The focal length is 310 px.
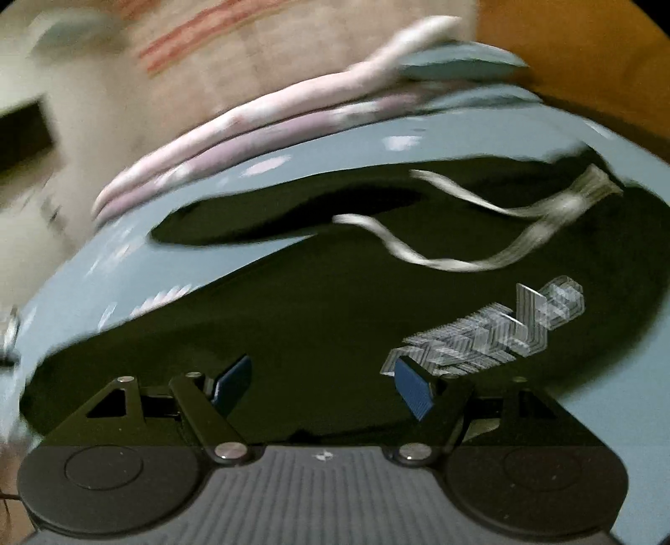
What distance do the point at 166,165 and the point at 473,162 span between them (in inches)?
48.32

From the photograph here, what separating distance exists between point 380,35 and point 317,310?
2.430 metres

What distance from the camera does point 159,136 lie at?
2380 mm

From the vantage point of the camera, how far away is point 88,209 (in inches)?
66.47

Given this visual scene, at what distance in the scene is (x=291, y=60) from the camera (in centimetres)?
193.2

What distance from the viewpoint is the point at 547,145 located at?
16.75 inches

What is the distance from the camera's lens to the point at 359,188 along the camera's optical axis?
34.8 centimetres

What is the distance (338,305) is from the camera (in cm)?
27.5

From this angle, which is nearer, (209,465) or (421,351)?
(209,465)

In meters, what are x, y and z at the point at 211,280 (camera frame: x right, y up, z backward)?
(-0.157, 0.011, -0.400)

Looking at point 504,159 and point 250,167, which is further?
point 250,167

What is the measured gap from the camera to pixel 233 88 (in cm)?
211.4

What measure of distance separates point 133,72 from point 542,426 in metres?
3.352

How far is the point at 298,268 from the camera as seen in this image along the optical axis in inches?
13.21

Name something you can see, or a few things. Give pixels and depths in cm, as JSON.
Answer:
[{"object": "white printed graphic", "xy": [503, 331], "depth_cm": 19.6}, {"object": "quilts", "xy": [251, 125], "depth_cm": 101.6}, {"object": "hoodie", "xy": [314, 293], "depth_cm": 29.6}]

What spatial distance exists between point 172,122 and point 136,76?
65.9 cm

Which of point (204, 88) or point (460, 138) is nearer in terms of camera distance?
point (460, 138)

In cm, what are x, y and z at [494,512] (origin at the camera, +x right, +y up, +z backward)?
(2.8, -3.8, -3.7)
